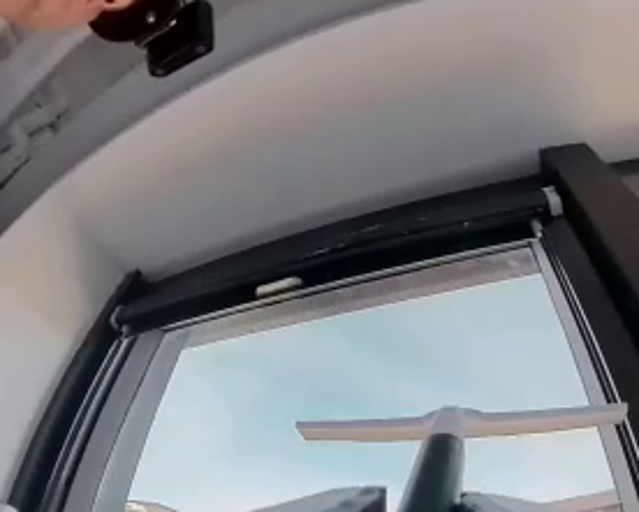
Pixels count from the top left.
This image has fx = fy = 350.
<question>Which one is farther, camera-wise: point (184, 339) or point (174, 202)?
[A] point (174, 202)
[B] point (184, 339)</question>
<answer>B</answer>
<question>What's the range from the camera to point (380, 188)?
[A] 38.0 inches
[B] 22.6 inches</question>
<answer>B</answer>
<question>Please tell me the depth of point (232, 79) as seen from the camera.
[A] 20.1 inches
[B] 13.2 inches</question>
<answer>A</answer>
